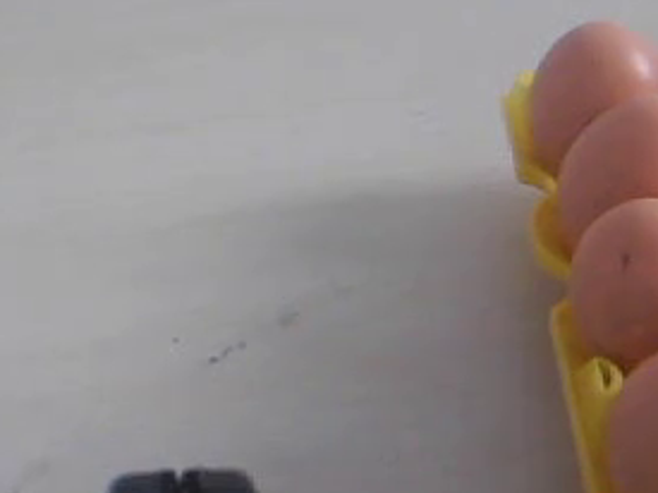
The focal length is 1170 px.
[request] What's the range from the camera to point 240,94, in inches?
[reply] Looks like 19.7 inches.
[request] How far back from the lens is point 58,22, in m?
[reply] The depth is 0.575 metres.
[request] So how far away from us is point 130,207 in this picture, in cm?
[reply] 44.0 centimetres from the camera.
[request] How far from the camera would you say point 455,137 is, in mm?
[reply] I'd say 460 millimetres.
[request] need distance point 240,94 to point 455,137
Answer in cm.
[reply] roughly 9.6 centimetres
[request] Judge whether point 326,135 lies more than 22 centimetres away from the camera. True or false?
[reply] true
